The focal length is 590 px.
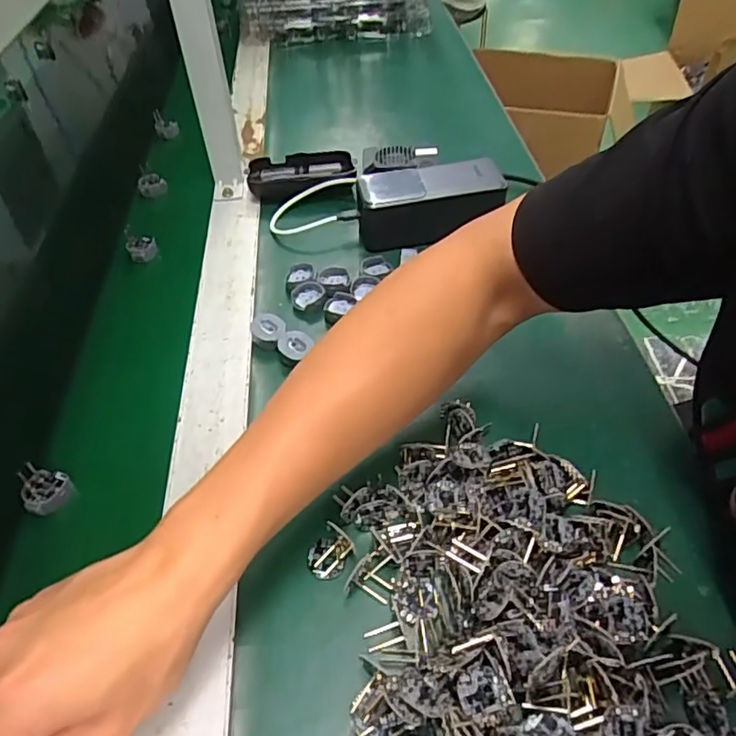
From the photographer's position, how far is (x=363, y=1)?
2.889ft

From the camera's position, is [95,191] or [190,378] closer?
[190,378]

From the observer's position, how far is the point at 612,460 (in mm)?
379

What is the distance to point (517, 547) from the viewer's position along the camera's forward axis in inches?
13.21

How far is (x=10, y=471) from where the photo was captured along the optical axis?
2.962 ft

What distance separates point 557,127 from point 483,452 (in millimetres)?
1252

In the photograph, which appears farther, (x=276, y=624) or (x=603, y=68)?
(x=603, y=68)

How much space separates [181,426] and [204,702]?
0.18 m

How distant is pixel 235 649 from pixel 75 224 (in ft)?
3.23

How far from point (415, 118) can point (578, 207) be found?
28.65 inches

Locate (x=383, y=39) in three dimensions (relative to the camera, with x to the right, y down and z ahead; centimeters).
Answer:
(2.3, -50.7, 90.9)

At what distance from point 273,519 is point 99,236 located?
98.3cm

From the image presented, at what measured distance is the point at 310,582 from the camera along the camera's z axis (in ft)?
1.11

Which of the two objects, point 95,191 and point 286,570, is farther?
point 95,191

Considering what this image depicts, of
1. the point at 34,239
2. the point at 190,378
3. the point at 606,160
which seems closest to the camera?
the point at 606,160

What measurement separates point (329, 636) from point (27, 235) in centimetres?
99.1

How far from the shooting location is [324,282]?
0.50 metres

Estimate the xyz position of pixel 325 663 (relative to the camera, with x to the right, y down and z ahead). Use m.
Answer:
(-0.023, 0.156, 0.310)

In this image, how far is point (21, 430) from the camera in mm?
890

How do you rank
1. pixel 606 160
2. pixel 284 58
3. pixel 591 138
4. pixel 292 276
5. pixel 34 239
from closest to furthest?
pixel 606 160, pixel 292 276, pixel 284 58, pixel 34 239, pixel 591 138

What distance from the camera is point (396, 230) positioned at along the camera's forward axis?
52.7 cm

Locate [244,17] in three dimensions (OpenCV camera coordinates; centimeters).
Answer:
(-18.3, -51.7, 87.0)

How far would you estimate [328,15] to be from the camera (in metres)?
0.90
